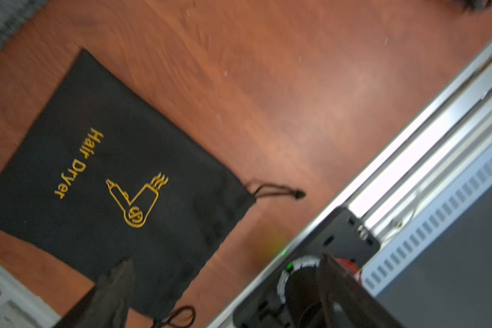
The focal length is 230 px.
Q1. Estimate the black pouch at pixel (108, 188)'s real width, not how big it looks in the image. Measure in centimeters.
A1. 25.0

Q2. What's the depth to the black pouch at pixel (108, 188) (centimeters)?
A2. 26.4

